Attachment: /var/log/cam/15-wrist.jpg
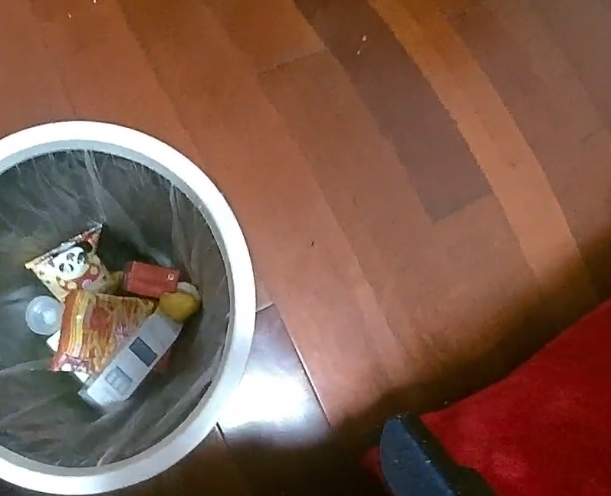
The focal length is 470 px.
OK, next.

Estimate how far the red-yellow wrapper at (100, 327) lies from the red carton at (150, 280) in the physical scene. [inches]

about 2.7 in

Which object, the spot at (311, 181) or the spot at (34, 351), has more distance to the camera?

the spot at (311, 181)

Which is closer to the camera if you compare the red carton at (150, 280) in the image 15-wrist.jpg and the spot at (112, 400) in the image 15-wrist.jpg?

the spot at (112, 400) in the image 15-wrist.jpg

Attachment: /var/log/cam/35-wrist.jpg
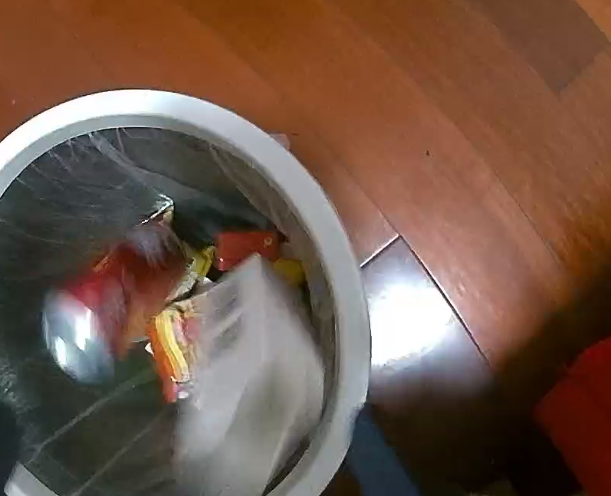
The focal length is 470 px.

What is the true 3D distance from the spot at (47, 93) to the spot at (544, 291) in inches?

about 24.6 in

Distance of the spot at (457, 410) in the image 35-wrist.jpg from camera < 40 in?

yes

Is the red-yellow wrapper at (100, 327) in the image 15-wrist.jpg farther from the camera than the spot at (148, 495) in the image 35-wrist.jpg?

yes

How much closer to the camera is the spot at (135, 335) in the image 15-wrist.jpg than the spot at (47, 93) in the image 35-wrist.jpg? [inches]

3.6 in

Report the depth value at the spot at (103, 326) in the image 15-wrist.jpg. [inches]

about 16.6 in

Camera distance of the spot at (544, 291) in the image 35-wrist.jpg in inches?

about 17.8 in

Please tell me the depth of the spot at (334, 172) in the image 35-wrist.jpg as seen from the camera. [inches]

about 18.8 in

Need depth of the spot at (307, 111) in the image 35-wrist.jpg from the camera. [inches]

about 18.9 in

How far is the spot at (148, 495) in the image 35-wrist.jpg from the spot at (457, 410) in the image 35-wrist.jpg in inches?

about 13.0 in

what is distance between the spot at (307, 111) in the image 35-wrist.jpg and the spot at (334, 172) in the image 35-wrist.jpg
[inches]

about 2.7 in

